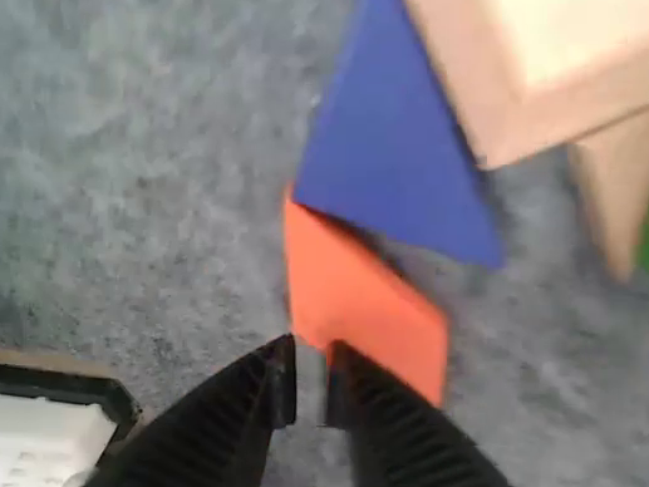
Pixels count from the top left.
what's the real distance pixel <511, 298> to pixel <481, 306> roughly 0.7 centimetres
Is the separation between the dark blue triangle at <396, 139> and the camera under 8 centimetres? nope
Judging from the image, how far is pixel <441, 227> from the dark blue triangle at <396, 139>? roughly 2.2 centimetres
